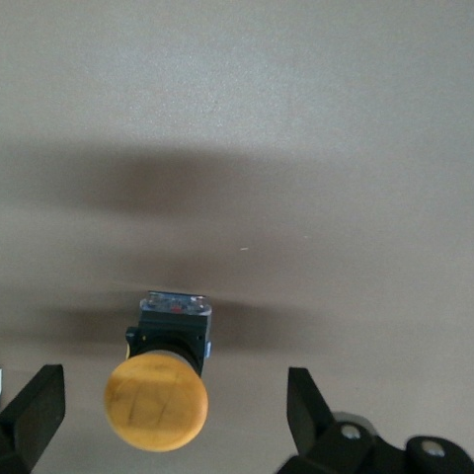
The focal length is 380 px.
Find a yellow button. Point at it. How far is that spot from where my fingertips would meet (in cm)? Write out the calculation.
Where the fingertips would meet: at (179, 377), depth ≈ 16.4 cm
Yellow button: at (155, 397), depth ≈ 13.6 cm
Forward = object depth - fingertip depth = 13.6 - 16.4 = -2.8 cm
Right of the fingertips ≈ -0.7 cm
Down from the fingertips ≈ -0.3 cm
Straight-line distance = √(forward² + right² + down²) = √((-2.8)² + (-0.7)² + (-0.3)²) = 2.9 cm
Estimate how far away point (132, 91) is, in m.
0.186
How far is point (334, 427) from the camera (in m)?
0.107
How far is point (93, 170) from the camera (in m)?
0.194
